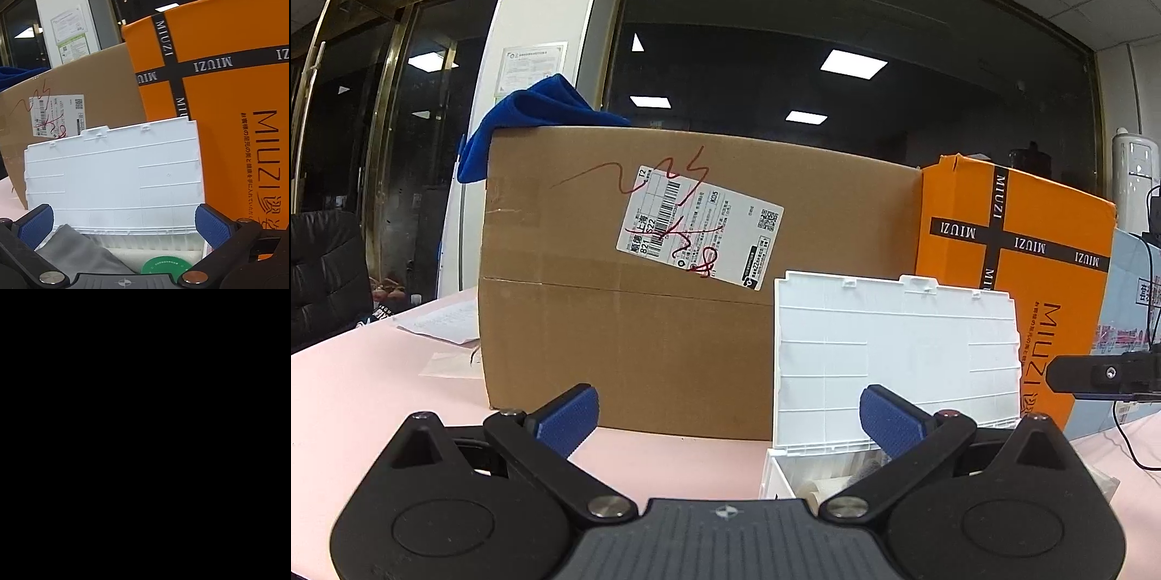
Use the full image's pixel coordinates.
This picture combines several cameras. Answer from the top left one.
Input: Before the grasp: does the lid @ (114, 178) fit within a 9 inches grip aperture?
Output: yes
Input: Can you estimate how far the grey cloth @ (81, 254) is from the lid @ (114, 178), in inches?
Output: I get 3 inches.
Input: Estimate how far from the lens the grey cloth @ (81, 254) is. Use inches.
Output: About 9 inches from the camera.
